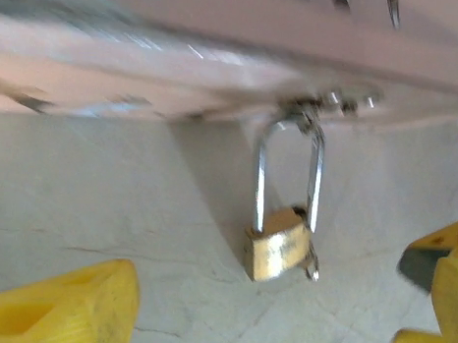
In this image, how far are the gripper's fingertips from the tiny brass padlock @ [279, 243]? Report lengths in centimeters. Measured at the fingertips, my distance to the tiny brass padlock @ [279, 243] is 6.6 cm.
